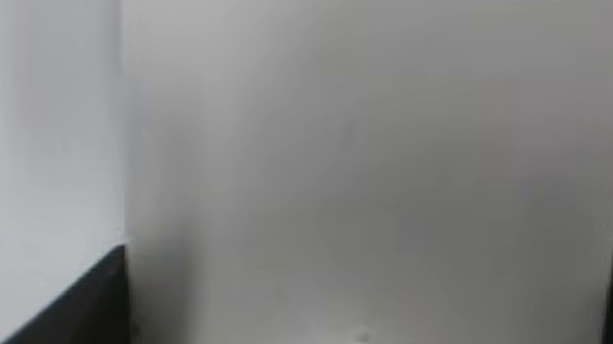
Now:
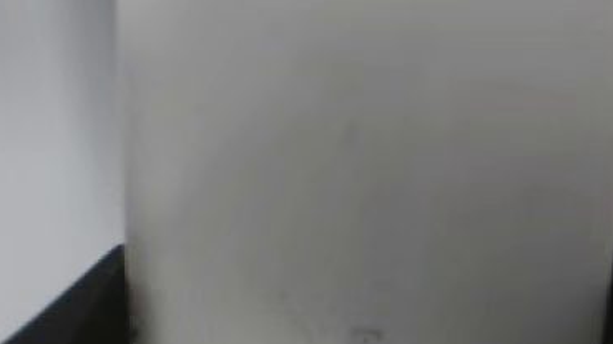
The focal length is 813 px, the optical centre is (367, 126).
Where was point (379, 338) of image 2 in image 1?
moved
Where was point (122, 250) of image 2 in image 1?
on the gripper
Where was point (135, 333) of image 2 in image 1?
on the gripper
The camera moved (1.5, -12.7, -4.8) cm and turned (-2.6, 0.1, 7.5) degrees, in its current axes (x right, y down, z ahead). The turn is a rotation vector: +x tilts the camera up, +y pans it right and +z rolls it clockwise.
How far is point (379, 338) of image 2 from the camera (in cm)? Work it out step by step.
Same point in image 1: it moved, so can't triangulate
Estimated depth ≈ 10.6 cm
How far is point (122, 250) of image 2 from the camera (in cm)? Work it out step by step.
Same point in image 1: it moves with the camera, so can't triangulate
Estimated depth ≈ 11.2 cm
